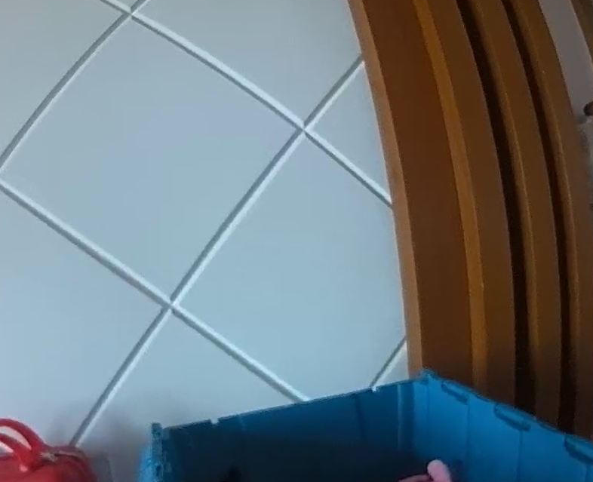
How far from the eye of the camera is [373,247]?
0.911 metres

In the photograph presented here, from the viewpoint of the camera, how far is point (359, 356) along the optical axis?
2.916 ft

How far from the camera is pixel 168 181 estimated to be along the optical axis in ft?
2.660

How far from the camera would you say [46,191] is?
74.8cm

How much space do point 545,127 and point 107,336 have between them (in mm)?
987

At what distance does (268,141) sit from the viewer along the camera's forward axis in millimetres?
867

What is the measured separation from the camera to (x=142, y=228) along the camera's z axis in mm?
792

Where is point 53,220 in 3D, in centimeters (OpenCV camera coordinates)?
(-42.3, -5.4, 74.8)

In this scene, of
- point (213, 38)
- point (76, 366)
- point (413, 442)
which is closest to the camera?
point (413, 442)

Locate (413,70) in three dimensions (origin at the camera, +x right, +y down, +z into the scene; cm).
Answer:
(22.9, -33.6, 84.0)

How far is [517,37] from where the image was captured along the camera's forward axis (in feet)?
2.993

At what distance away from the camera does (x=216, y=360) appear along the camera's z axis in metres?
0.811

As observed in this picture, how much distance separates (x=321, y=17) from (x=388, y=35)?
0.544 feet

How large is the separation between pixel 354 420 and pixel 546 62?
0.886 metres

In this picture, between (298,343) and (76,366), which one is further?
(298,343)

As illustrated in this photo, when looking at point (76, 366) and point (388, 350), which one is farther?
point (388, 350)

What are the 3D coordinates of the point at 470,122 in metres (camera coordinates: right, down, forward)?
(0.326, -0.235, 0.818)

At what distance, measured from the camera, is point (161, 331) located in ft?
2.584

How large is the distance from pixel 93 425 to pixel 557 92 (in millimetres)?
1195

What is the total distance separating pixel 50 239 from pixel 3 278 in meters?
0.114

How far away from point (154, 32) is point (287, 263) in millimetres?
523

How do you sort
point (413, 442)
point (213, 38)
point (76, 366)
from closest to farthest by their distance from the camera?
point (413, 442), point (76, 366), point (213, 38)
